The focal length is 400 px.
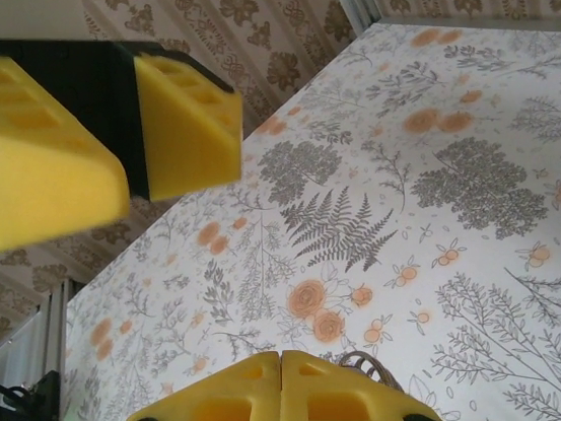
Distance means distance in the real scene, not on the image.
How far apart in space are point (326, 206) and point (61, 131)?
366 millimetres

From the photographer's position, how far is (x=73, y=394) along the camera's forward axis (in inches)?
19.07

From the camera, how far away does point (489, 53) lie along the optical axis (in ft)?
1.512

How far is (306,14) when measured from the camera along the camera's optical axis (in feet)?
2.318

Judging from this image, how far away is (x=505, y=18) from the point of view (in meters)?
0.512

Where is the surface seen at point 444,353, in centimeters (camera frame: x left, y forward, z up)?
(-11.6, 27.7, -10.1)

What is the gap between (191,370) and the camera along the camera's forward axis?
1.308 feet

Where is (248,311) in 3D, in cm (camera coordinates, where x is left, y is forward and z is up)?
(3.4, 40.9, -10.5)

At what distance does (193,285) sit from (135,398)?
0.457ft

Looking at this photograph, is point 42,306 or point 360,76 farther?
point 42,306

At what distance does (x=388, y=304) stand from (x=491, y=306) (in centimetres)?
7.7

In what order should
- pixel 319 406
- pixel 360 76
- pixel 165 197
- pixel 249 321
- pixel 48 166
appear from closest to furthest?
pixel 319 406, pixel 48 166, pixel 165 197, pixel 249 321, pixel 360 76

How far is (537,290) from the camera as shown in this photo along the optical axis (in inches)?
10.63

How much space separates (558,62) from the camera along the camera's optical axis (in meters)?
0.393

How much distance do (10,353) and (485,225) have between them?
0.737 metres

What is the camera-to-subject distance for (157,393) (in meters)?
0.405

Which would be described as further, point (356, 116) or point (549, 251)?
point (356, 116)

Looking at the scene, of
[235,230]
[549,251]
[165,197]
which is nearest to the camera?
[165,197]

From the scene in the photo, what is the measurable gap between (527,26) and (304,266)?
15.14 inches

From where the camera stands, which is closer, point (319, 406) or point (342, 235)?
point (319, 406)

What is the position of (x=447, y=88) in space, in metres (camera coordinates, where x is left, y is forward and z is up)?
(-0.193, 0.461, 0.140)

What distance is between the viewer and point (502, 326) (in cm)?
26.8

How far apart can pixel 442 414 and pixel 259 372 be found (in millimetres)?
228
